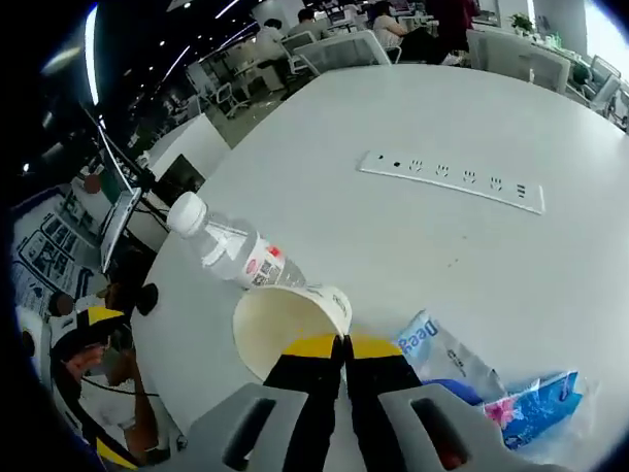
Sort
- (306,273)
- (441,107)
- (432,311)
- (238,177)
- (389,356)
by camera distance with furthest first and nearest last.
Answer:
1. (238,177)
2. (441,107)
3. (306,273)
4. (432,311)
5. (389,356)

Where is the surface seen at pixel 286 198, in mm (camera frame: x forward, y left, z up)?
(377, 50, 66)

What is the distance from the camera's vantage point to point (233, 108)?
3535 millimetres

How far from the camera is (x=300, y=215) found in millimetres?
340

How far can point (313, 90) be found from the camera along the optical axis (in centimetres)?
66.0

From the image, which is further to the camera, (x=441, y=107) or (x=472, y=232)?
(x=441, y=107)

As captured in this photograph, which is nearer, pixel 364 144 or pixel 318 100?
pixel 364 144

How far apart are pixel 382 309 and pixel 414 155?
9.94 inches

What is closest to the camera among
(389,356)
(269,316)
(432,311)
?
(389,356)

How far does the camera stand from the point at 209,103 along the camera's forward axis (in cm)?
336.7

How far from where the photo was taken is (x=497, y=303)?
163 millimetres

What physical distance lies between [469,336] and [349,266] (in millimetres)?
165

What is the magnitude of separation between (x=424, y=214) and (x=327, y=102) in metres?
0.478

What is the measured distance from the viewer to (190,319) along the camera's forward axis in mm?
326

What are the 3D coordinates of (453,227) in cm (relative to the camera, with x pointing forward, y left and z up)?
(22.9, -17.0, 1.1)

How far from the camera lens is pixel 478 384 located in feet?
0.394

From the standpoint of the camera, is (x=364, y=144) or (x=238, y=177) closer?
(x=364, y=144)

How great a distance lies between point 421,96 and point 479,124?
0.181 metres

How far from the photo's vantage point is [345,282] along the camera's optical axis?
0.828ft

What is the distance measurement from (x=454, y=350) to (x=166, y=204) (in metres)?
1.973

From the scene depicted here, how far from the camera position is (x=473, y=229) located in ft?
0.707

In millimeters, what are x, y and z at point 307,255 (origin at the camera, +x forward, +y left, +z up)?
(296, 9, -26)

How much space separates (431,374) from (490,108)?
1.749ft
